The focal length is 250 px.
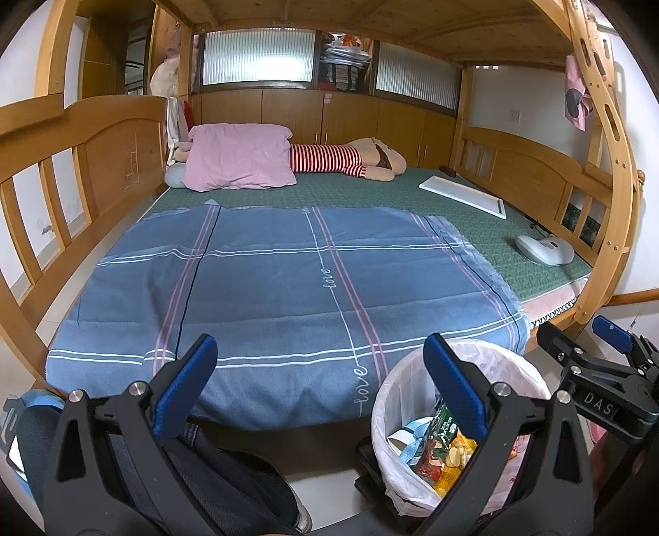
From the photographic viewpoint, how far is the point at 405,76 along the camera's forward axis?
4.320ft

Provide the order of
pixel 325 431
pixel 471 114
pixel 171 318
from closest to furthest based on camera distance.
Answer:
1. pixel 171 318
2. pixel 325 431
3. pixel 471 114

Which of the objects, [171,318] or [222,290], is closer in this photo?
[171,318]

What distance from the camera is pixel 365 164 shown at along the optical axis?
4.058 feet

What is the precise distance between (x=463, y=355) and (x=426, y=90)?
1840 millimetres

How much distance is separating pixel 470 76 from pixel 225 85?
174.5cm

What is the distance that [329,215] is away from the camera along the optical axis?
2.613ft

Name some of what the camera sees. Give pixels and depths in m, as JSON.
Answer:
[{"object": "white board", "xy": [461, 194], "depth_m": 1.175}, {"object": "bin", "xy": [412, 388], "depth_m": 0.339}, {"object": "pink pillow", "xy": [235, 157], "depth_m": 0.978}, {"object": "striped plush toy", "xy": [350, 159], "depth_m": 1.230}]

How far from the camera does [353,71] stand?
54.10 inches

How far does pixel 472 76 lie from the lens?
1234 mm

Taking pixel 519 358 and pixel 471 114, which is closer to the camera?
pixel 519 358

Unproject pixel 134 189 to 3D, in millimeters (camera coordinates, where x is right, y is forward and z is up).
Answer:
(-691, 734, 287)

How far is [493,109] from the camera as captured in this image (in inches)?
46.23

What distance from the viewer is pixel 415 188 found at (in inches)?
46.00

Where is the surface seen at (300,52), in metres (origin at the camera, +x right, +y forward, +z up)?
(-0.115, 1.178, 1.345)

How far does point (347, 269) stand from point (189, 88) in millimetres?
1451

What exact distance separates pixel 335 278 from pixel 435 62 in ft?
6.117

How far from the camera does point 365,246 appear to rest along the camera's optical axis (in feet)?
2.119
